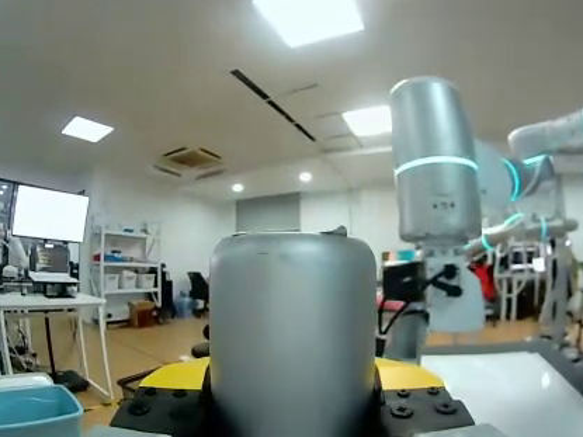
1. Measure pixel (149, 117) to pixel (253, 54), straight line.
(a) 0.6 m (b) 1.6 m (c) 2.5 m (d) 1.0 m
b
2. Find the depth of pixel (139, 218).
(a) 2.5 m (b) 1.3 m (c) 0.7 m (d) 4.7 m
d
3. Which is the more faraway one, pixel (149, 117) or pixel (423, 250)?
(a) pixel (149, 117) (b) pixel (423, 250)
a
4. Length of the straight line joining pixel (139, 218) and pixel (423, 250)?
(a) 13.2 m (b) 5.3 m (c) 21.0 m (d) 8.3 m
b
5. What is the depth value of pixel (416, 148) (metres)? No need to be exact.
0.3 m
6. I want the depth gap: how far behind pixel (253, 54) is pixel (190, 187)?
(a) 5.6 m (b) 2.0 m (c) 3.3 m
c
